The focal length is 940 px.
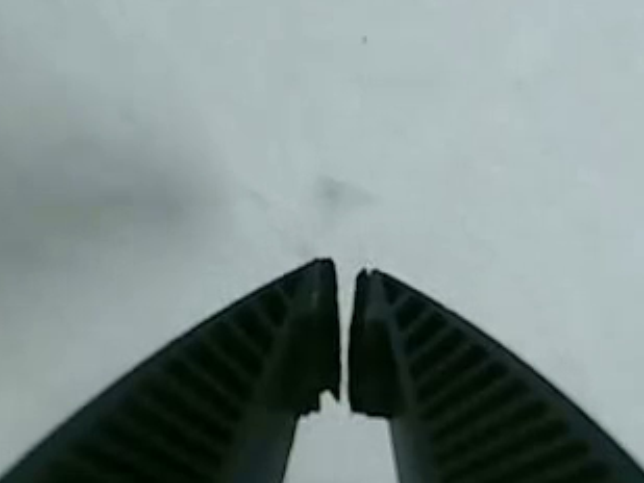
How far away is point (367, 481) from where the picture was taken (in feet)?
0.643

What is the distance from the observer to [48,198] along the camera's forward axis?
0.503ft

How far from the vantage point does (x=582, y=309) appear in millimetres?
198

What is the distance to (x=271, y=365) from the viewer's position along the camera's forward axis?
10.9 centimetres

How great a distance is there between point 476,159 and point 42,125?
0.255 feet

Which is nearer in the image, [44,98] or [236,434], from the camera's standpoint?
[236,434]

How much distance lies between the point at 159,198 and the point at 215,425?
6.7cm

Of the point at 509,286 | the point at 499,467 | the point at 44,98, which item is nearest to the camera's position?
the point at 499,467

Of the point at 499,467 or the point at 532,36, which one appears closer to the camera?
the point at 499,467

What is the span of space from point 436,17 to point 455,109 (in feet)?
0.058

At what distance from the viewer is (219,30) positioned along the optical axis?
0.150 m

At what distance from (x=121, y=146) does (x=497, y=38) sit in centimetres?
7.0

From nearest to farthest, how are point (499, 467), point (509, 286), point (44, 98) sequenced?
point (499, 467) < point (44, 98) < point (509, 286)

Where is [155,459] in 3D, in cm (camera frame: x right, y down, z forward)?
(-1.6, 2.1, 9.5)

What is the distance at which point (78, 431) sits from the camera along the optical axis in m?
0.098

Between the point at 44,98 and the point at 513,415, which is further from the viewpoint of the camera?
the point at 44,98

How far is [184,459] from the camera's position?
0.095 meters

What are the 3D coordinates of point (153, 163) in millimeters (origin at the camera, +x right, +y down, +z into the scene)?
(-28, -13, 156)

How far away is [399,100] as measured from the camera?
0.165 metres

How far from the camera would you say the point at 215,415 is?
10.1 cm

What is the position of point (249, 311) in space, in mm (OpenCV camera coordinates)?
(-9, 8, 118)

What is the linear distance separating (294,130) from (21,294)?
0.052 metres
